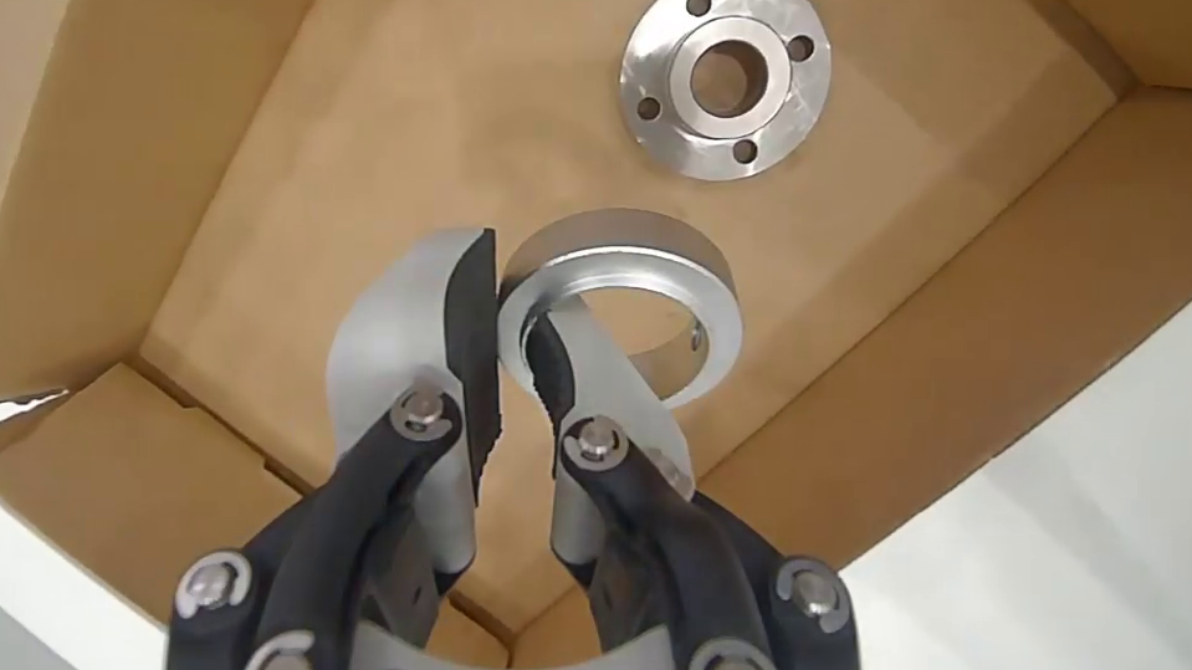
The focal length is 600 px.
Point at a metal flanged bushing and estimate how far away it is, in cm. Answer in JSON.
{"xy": [762, 31], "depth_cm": 14.4}
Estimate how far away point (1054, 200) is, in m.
0.15
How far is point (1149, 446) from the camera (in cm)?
17.6
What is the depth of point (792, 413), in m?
0.19
